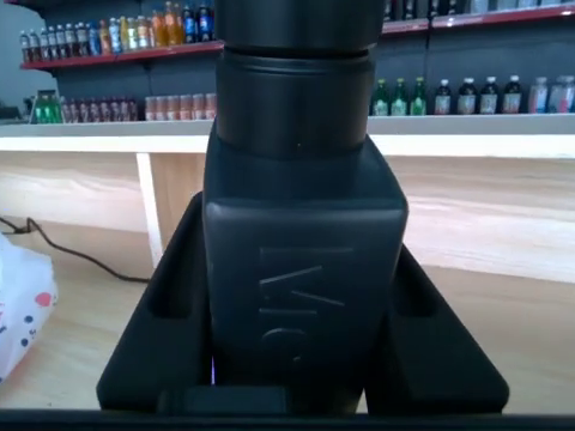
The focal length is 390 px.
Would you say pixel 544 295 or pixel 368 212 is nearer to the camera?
pixel 368 212

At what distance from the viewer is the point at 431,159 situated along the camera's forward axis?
0.437 m

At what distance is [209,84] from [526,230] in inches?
77.45

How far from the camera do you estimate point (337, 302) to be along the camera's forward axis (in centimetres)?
7.5

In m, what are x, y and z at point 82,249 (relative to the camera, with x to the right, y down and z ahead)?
(-0.306, 0.051, 0.557)

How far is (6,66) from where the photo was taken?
8.127 feet

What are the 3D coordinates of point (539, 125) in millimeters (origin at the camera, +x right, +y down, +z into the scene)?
(223, -81, 368)

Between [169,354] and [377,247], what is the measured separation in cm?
4.1

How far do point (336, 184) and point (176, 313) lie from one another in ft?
0.138

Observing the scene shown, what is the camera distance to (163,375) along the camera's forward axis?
0.212 feet

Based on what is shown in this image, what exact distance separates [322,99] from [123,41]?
249.5 centimetres

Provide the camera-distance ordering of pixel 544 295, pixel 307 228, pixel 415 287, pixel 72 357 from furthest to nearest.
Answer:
pixel 544 295 > pixel 72 357 > pixel 415 287 > pixel 307 228

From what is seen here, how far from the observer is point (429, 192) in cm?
45.2

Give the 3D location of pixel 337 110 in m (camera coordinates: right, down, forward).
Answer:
(0.009, -0.019, 0.072)

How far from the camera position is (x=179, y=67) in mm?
2150

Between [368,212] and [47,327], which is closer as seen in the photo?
[368,212]

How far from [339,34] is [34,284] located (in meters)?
0.391

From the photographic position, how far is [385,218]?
6.7 cm

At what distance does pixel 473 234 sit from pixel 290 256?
0.440 meters

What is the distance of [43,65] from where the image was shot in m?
2.212

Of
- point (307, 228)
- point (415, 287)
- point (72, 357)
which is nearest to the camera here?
point (307, 228)

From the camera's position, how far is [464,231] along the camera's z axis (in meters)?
0.459

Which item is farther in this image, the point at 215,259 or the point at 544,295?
the point at 544,295
